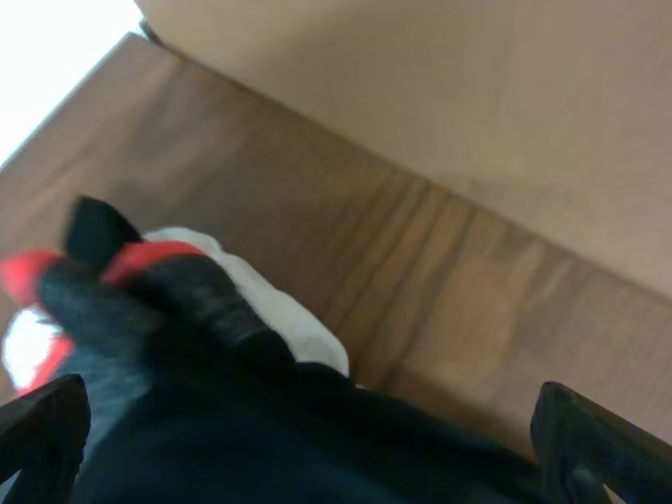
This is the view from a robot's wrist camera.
pixel 226,86 vs pixel 324,303 depth delta = 6.6 centimetres
pixel 395,310 range from camera = 21.7 centimetres
sensor-to-pixel 224,28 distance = 23.8 centimetres
pixel 433,212 depth from viewpoint = 23.2 centimetres
distance pixel 224,28 to pixel 226,86 = 5.5 centimetres
pixel 224,35 observed depth = 24.5 centimetres
